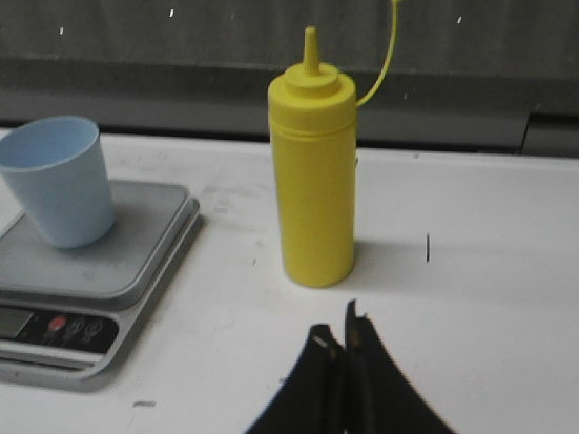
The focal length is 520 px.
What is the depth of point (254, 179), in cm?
56.9
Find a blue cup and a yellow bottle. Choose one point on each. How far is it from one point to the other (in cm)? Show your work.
Blue cup: pixel (78, 217), depth ≈ 40.5 cm
Yellow bottle: pixel (313, 105), depth ≈ 33.1 cm
Difference across the image ≈ 19.9 cm
Depth difference = 40.5 - 33.1 = 7.4 cm
Straight-line distance = sqrt(difference across the image^2 + depth difference^2) = sqrt(19.9^2 + 7.4^2) = 21.2 cm
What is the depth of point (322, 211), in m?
0.383
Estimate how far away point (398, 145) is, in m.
0.615
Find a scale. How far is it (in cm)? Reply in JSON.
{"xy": [76, 306], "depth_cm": 39.4}
